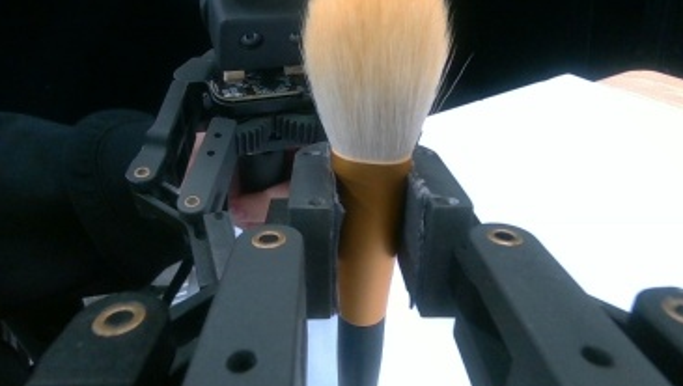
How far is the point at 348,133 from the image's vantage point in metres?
0.084

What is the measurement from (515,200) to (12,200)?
0.373 metres

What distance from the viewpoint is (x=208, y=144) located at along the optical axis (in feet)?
0.491

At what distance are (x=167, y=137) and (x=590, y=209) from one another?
316 millimetres

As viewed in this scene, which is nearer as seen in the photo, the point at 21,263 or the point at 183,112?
the point at 183,112

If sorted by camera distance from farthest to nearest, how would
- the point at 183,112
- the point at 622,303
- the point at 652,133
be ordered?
the point at 652,133
the point at 622,303
the point at 183,112

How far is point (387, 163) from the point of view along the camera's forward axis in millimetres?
88

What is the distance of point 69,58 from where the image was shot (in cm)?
102.0

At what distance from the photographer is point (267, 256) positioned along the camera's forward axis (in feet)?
0.223

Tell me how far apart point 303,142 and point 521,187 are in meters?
0.253

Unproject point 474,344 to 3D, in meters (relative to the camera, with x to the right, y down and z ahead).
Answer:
(0.024, 0.027, 0.074)

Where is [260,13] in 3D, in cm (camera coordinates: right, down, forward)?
(-3.2, -7.1, 15.8)

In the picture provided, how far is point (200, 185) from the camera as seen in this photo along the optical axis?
0.138m

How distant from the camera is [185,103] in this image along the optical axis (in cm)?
16.2

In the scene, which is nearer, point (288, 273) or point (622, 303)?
point (288, 273)

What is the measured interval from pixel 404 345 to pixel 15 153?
0.281m

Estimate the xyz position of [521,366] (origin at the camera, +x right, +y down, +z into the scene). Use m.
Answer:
(0.024, 0.023, 0.055)

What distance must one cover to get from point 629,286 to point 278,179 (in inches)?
9.13

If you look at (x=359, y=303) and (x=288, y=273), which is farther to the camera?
(x=359, y=303)

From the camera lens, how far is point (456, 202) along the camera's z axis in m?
0.077

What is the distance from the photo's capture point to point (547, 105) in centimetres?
47.1

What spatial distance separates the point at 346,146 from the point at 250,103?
0.310 feet

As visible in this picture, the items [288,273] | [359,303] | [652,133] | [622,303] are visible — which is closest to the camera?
[288,273]
